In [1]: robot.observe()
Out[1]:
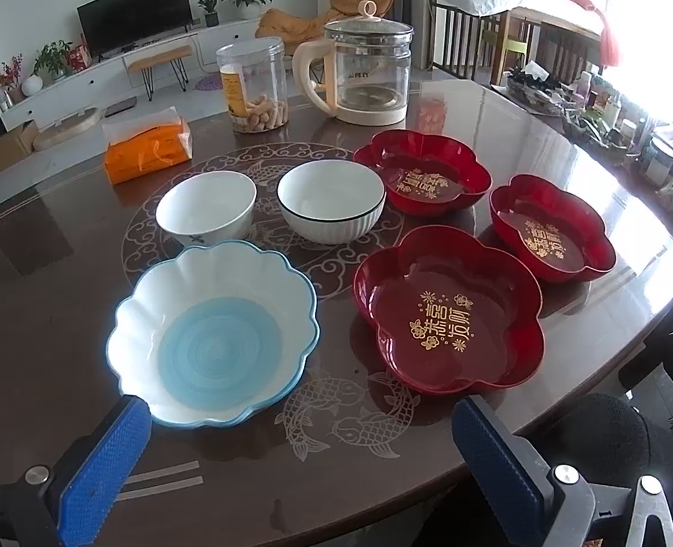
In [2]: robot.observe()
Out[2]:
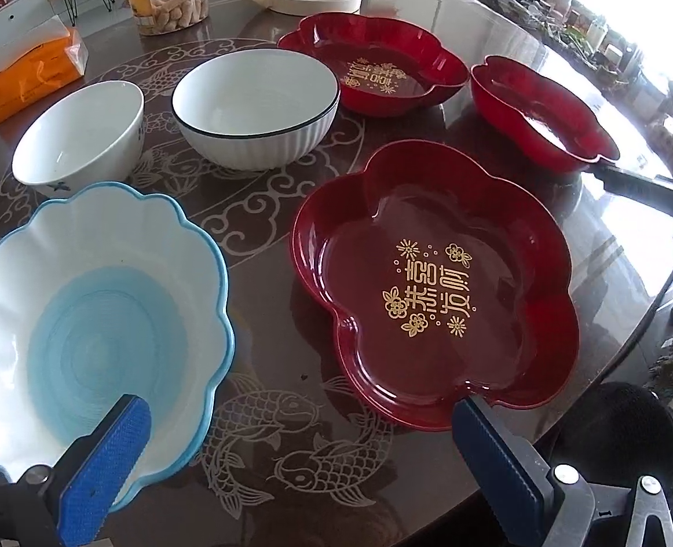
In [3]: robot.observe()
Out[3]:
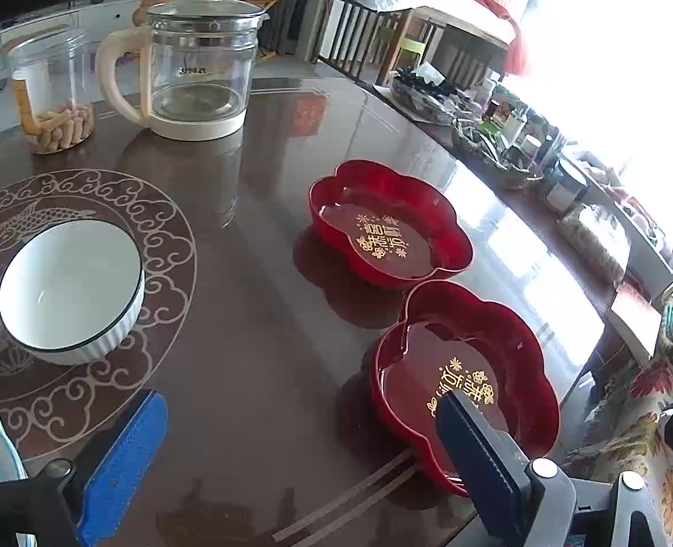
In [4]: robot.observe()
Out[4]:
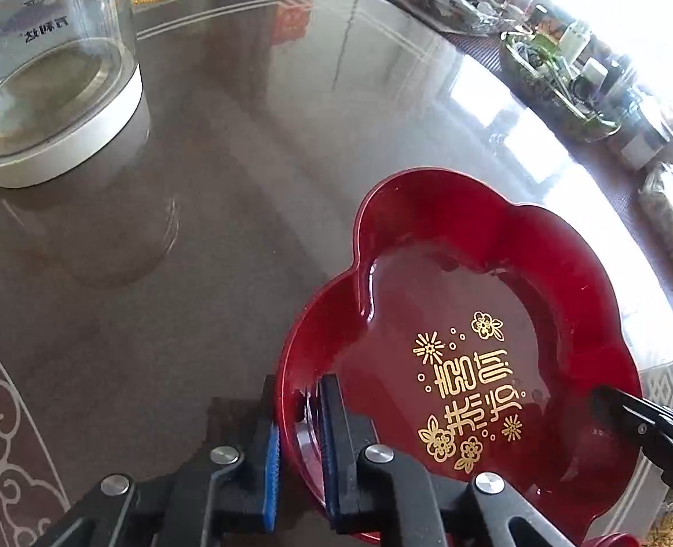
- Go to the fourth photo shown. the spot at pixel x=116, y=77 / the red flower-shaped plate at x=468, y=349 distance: 25.6 cm
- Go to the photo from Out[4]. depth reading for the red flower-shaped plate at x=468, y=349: 16.1 cm
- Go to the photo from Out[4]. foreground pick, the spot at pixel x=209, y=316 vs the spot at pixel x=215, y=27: The spot at pixel x=209, y=316
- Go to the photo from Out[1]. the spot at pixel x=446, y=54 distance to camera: 211.4 cm
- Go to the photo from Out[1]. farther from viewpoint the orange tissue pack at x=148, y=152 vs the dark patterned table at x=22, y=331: The orange tissue pack
